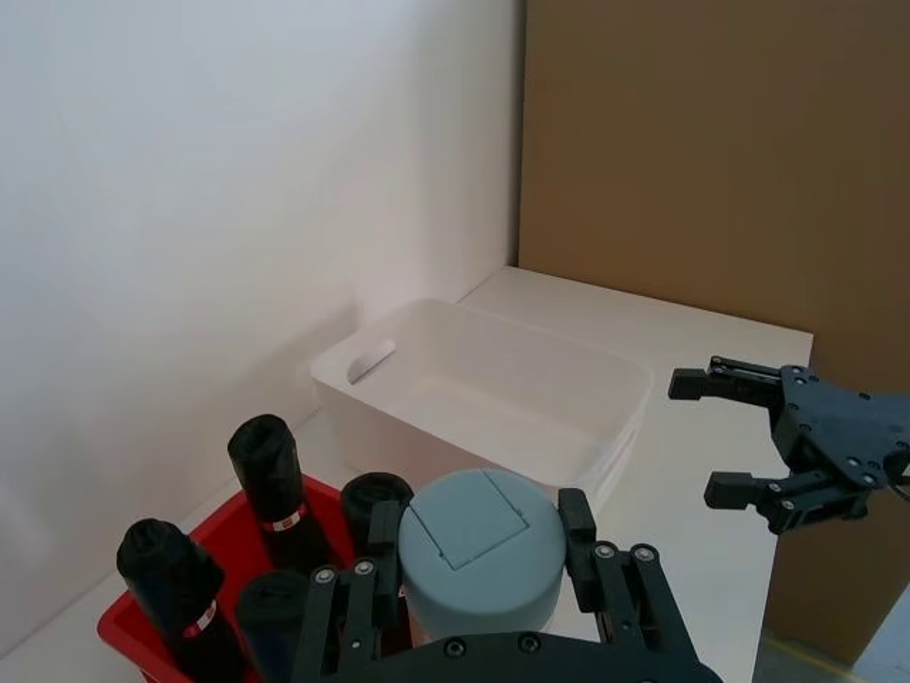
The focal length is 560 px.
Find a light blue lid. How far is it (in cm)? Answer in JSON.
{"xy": [481, 541], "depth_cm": 16.6}
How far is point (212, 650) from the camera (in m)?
0.367
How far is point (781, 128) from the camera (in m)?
0.697
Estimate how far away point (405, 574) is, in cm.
16.4
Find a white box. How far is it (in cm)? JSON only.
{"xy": [441, 390], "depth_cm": 69.2}
